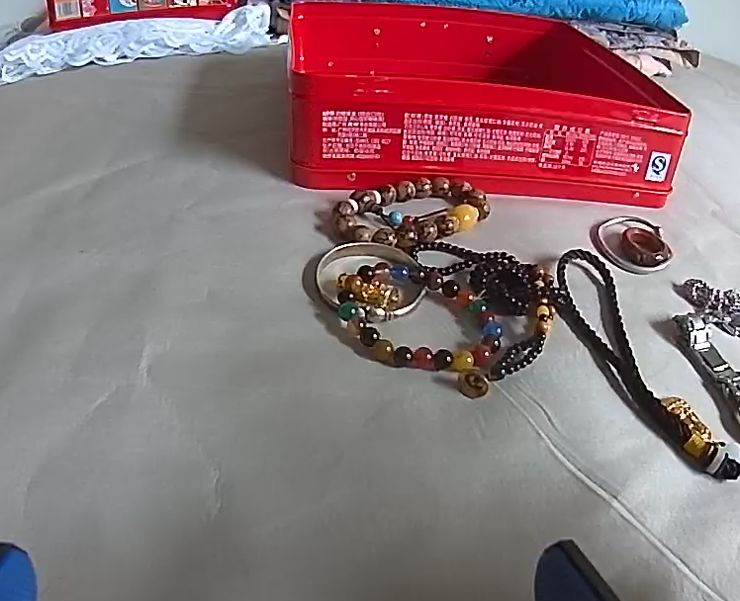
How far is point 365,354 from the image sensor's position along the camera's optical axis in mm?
239

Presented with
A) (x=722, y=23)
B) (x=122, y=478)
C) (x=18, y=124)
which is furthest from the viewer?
(x=722, y=23)

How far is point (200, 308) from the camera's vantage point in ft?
0.83

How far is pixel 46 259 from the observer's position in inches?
10.93

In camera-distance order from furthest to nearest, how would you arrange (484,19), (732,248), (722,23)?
(722,23) → (484,19) → (732,248)

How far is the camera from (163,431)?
0.20 m

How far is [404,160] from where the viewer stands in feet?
1.12

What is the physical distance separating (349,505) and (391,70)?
44.4cm

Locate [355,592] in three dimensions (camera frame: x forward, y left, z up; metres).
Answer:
(0.161, 0.003, -0.083)

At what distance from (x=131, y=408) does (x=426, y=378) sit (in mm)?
112

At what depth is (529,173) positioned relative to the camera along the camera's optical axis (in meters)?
0.35

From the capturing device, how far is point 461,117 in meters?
0.33

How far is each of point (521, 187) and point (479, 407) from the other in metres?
0.18

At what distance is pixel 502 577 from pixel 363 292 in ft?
0.44

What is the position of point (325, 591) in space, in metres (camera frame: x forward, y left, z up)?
(0.160, 0.011, -0.083)

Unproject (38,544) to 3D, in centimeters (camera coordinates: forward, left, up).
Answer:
(15.9, 10.4, -7.5)

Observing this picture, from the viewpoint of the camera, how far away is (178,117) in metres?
0.43

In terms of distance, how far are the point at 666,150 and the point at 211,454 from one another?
0.32 m

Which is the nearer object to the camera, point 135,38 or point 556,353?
point 556,353

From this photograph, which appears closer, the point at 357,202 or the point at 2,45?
the point at 357,202

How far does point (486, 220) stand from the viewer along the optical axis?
33.0 centimetres

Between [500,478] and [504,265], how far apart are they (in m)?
0.12

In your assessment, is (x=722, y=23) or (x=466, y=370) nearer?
(x=466, y=370)
